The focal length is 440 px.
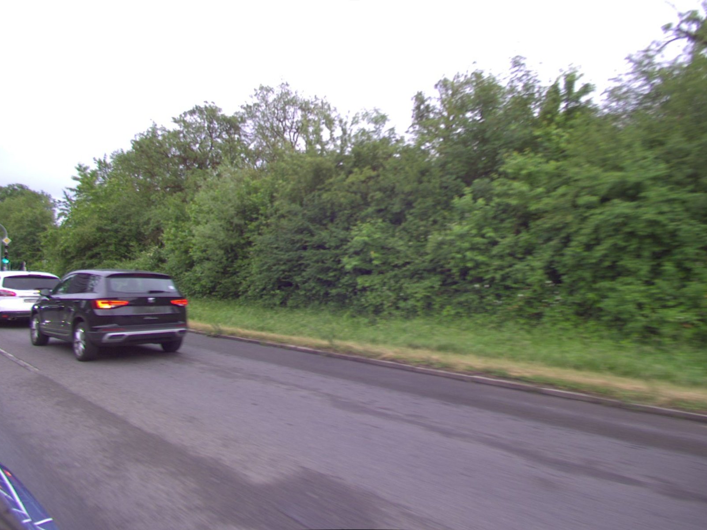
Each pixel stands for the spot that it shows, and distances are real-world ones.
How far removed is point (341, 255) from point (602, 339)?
24.8 feet

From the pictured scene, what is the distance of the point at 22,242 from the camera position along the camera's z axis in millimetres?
77077

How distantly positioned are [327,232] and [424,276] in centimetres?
367

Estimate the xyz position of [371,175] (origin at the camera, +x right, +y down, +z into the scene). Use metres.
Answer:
(0.56, -2.72, 13.73)

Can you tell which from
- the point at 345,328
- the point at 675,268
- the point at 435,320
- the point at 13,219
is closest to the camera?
the point at 675,268

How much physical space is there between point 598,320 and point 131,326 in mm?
8985

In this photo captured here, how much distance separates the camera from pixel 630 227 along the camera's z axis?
8.49 m

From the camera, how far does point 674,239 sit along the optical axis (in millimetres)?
8341

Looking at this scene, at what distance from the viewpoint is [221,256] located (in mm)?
18404

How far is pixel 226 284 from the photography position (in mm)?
17884

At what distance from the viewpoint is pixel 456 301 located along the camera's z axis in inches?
451

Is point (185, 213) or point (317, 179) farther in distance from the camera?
point (185, 213)

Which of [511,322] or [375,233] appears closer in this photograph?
[511,322]

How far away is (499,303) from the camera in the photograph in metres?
10.6

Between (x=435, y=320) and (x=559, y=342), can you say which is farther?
(x=435, y=320)

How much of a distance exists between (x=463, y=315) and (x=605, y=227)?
376cm

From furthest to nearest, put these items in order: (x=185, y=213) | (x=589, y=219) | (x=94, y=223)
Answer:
(x=94, y=223), (x=185, y=213), (x=589, y=219)

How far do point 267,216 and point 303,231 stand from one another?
342 cm

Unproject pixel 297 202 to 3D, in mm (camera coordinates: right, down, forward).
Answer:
(-2057, -2216, 16047)

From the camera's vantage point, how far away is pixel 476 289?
10.9 meters

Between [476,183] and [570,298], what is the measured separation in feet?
19.2

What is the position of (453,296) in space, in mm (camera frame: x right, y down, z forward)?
(2682, 826, 11863)

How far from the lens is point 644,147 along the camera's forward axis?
9361mm
